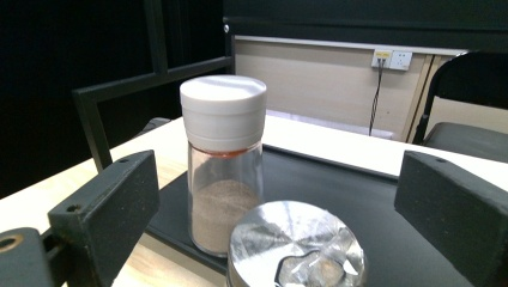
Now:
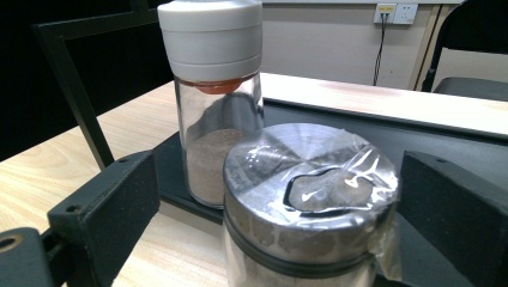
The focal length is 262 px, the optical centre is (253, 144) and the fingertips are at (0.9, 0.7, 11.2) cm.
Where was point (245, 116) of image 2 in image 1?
[246, 172]
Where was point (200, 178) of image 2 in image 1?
[203, 229]
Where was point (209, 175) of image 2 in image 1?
[211, 227]
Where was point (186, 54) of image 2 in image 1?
[201, 129]
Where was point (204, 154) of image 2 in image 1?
[207, 205]
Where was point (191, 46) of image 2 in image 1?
[206, 124]
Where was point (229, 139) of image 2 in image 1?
[231, 190]
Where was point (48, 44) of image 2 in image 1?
[83, 107]
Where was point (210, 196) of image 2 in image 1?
[210, 245]
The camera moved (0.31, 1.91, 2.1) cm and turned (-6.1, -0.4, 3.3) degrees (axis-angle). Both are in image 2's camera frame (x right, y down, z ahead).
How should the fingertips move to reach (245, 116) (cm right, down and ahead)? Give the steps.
Match in image 1: (246, 172)
Lens distortion: small
Without the rotation = (246, 172) rotated by (6.1, 0.4, -3.3) degrees = (249, 144)
Parallax in y = 144 - 116 = 28 px
Pixels from centre = 144 - 144 = 0 px
Depth = (focal length * move down - pixels from centre * move ahead) / parallax = (262 * 1.91 - 0 * 2.1) / 28 = (500.42 - 0) / 28 = 500.42 / 28 = 17.9 cm
Right of the camera = (x - centre x) * depth / focal length = (245 - 253) * 17.9 / 262 = -0.5 cm
Down from the camera = (y - centre y) * depth / focal length = (116 - 144) * 17.9 / 262 = -1.9 cm
From the fingertips = (right, down, depth) - fingertips = (-0.5, -1.9, 17.9) - (0.9, 0.7, 11.2) = (-1.4, -2.6, 6.7) cm
Would closing now pinch that exact spot? no
